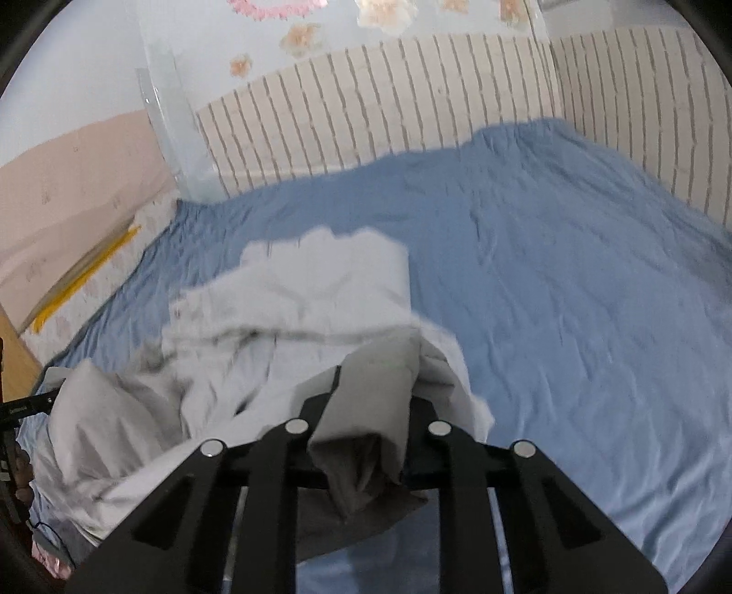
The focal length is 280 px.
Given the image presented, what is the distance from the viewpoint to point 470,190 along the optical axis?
681mm

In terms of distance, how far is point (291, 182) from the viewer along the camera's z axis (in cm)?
116.0

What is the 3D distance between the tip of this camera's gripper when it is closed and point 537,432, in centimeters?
21.1

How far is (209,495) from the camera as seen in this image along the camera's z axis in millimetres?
47

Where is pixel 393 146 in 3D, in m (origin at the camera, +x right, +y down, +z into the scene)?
(0.131, -0.719, 1.161)

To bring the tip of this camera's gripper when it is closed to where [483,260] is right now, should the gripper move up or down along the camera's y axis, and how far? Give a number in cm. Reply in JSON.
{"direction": "up", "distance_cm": 10.4}

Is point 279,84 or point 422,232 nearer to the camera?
point 422,232

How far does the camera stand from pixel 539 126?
879 millimetres

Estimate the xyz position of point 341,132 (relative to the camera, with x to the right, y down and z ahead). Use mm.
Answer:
(-112, -784, 1132)

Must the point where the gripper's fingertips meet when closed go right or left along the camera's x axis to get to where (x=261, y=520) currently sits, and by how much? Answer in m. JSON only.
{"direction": "left", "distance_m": 0.023}

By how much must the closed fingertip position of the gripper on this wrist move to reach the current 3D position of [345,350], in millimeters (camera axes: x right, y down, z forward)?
(-24, 22, 188)

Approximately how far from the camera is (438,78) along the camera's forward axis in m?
0.924

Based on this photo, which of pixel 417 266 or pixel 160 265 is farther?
pixel 160 265

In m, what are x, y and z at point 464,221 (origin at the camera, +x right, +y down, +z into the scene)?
(0.217, -0.170, 0.563)

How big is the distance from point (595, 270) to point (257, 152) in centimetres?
143.7

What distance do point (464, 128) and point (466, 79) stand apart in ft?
0.817

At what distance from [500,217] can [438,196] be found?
21.4 cm

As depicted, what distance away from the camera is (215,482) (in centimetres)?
5.2

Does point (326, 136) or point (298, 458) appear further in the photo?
point (326, 136)

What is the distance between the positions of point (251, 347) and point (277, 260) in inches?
5.34

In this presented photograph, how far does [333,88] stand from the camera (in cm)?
99.3

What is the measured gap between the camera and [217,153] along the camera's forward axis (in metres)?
1.176

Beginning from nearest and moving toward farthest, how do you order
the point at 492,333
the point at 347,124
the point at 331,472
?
the point at 331,472 → the point at 492,333 → the point at 347,124

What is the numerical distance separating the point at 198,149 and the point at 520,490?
168.0cm

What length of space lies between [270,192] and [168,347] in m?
0.970

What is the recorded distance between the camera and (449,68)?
883mm

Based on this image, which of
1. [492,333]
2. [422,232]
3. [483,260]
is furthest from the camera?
[422,232]
